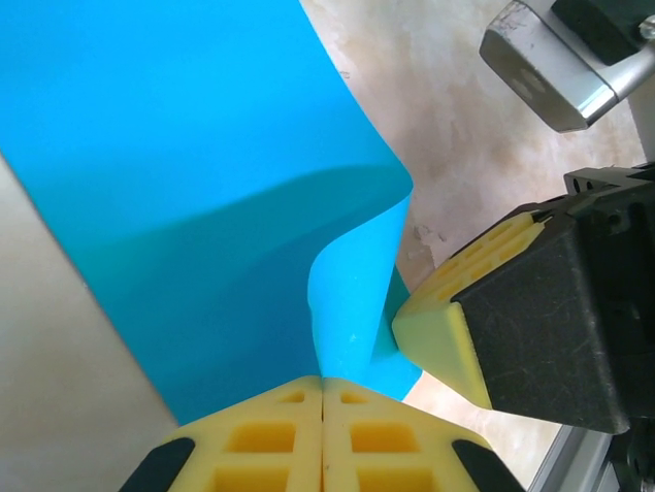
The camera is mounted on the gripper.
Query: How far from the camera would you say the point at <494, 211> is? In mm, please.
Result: Looks like 210 millimeters.
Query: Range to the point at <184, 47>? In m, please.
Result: The depth is 0.12 meters.
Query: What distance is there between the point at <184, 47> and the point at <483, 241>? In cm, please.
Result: ~11 centimeters
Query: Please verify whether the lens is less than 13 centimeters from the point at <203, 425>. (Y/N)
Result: Y.
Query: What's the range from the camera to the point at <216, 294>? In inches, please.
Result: Looks like 5 inches.
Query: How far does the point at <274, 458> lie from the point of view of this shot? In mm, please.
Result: Roughly 58 millimeters.
